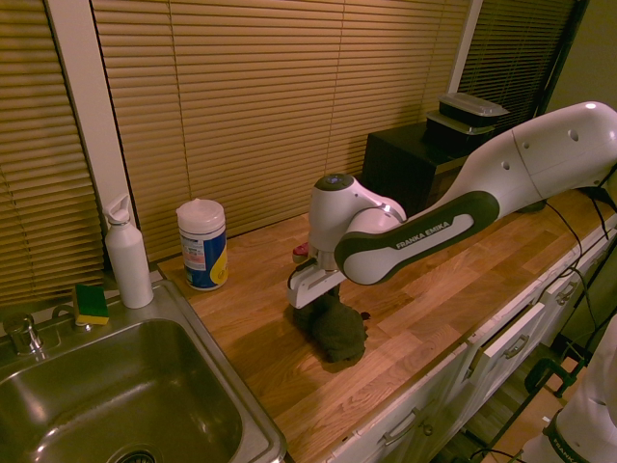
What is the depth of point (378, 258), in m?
0.59
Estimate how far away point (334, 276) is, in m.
0.80
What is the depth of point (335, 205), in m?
0.66
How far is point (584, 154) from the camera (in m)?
0.48
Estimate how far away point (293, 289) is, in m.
0.75
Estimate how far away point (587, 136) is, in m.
0.47
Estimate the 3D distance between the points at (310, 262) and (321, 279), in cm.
5.1
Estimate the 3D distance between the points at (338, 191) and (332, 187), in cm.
1.5
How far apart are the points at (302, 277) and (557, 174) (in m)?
0.44
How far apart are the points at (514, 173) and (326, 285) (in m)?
0.41
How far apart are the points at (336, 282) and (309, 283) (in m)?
0.09
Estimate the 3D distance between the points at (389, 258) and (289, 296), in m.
0.26
